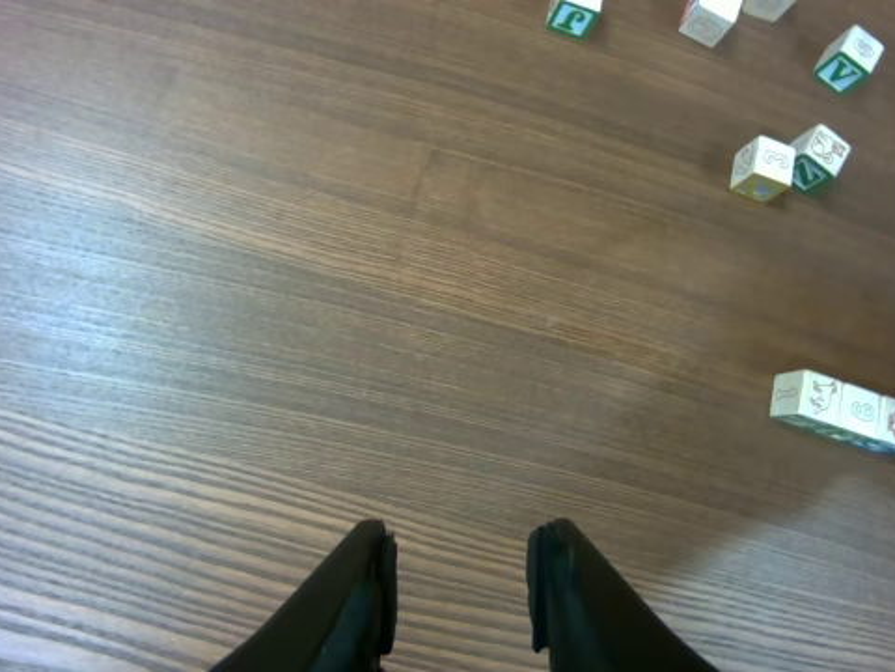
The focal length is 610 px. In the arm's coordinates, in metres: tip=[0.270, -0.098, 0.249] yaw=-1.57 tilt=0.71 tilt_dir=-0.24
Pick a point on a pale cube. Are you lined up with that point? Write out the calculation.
Pale cube: pixel (825, 150)
Going straight down, the gripper lands at: (376, 496)
Error right in the picture: about 0.300 m
Error up in the picture: about 0.240 m
Picture right, in the arm's axes = (cos(yaw), sin(yaw)) = (cos(-1.57), sin(-1.57)) = (0.001, -1.000)
Picture up, in the arm's axes = (-sin(yaw), cos(yaw)) = (1.000, 0.001)
Move = error right * picture right + error up * picture up = 0.300 * (0.001, -1.000) + 0.240 * (1.000, 0.001) = (0.240, -0.300) m
Goal = tip + move = (0.270, -0.098) + (0.240, -0.300) = (0.510, -0.398) m
Distance to move = sqrt(0.240^2 + (-0.300)^2) = 0.384 m
Lined up (within 0.02 m)? 0.384 >= 0.02, so no
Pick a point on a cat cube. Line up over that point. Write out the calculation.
Cat cube: pixel (828, 407)
Going straight down, the gripper lands at: (376, 496)
Error right in the picture: about 0.280 m
Error up in the picture: about 0.057 m
Picture right, in the arm's axes = (cos(yaw), sin(yaw)) = (cos(-1.57), sin(-1.57)) = (0.001, -1.000)
Picture up, in the arm's axes = (-sin(yaw), cos(yaw)) = (1.000, 0.001)
Move = error right * picture right + error up * picture up = 0.280 * (0.001, -1.000) + 0.057 * (1.000, 0.001) = (0.057, -0.280) m
Goal = tip + move = (0.270, -0.098) + (0.057, -0.280) = (0.327, -0.378) m
Distance to move = sqrt(0.057^2 + (-0.280)^2) = 0.286 m
Lined up before the move (within 0.02 m)? 0.286 >= 0.02, so no
